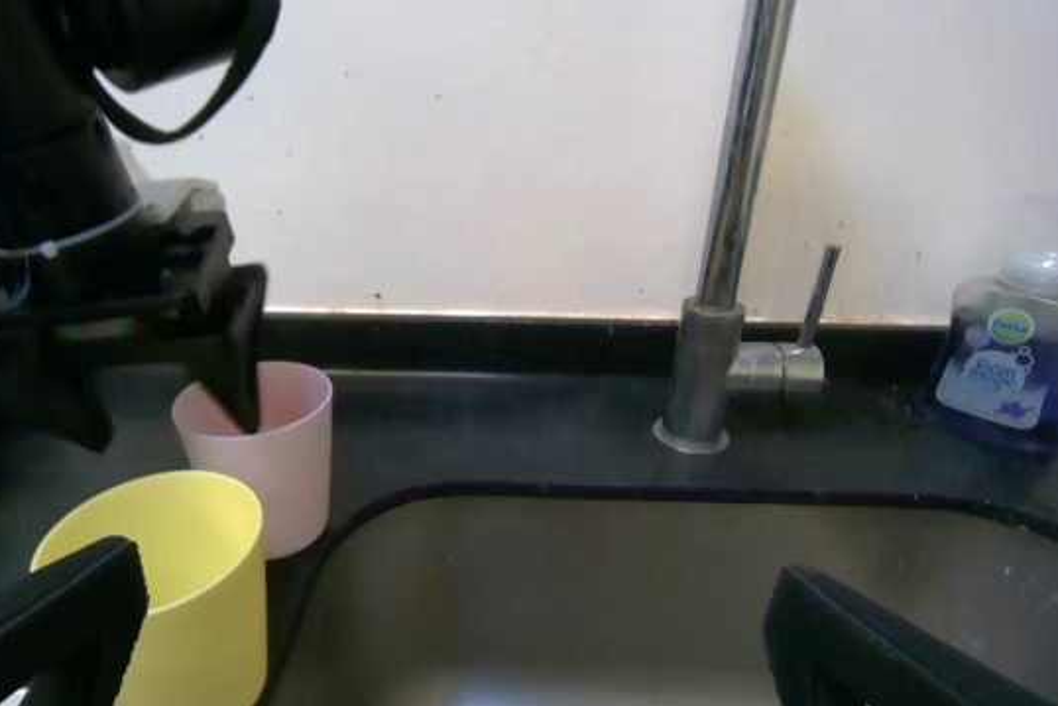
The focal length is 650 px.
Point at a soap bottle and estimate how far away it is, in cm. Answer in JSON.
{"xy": [1005, 376], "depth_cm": 41.4}
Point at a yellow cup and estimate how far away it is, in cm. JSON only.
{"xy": [185, 512], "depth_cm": 26.1}
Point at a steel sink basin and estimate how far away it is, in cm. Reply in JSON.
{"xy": [494, 600], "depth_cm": 32.7}
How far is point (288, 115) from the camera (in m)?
0.455
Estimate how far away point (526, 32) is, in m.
0.429
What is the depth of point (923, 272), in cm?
49.0
